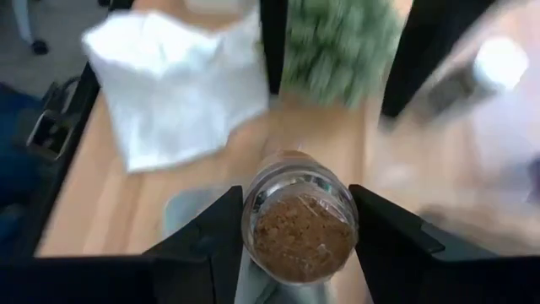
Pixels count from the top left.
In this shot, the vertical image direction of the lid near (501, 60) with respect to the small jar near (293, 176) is up.
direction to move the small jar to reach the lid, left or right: right
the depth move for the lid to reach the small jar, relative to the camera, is closer
